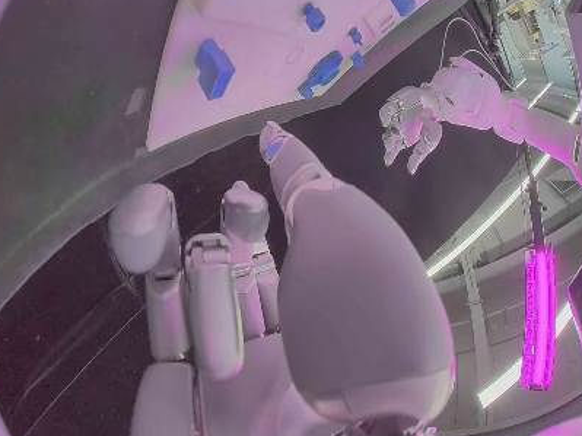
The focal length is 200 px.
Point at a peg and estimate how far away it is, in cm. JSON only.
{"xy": [215, 67], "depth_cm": 9.6}
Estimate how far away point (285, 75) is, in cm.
22.6
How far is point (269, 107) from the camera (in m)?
0.299
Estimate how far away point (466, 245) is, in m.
1.961
